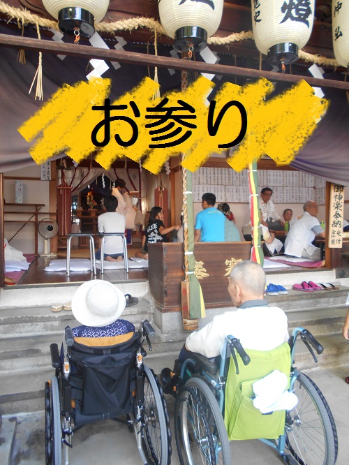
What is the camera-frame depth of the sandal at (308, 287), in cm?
400.0
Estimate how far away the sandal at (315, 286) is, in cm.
410.0
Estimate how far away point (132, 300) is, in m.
3.518
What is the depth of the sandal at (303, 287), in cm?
425.6
